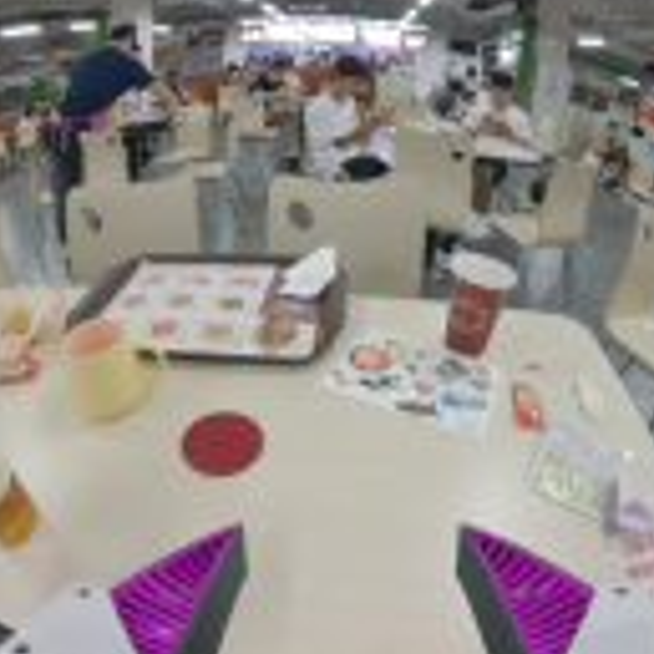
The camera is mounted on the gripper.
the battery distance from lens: No battery in this image.
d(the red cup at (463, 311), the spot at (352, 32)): 773 centimetres.
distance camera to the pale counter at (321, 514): 39 centimetres.
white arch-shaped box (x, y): Not in view.
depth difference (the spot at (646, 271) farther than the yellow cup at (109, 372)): 81 centimetres.
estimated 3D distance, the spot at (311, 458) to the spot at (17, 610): 35 centimetres.
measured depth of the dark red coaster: 45 centimetres.
